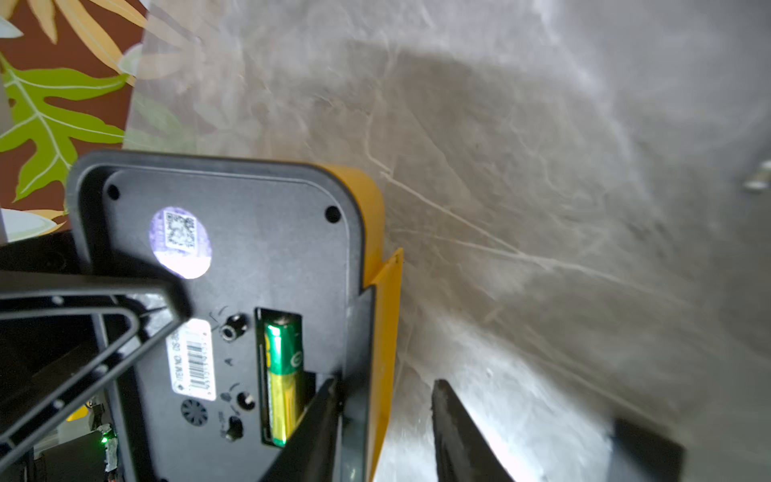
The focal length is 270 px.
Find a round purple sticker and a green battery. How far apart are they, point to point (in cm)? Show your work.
Round purple sticker: pixel (180, 245), depth ≈ 9.0 cm
Green battery: pixel (282, 328), depth ≈ 8.9 cm
Gap in the image plane ≈ 4.3 cm
Depth gap = 9.0 - 8.9 = 0.1 cm
Straight-line distance = sqrt(gap in the image plane^2 + depth gap^2) = sqrt(4.3^2 + 0.1^2) = 4.3 cm
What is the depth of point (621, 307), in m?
0.100
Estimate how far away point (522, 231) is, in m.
0.119
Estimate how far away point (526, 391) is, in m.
0.115
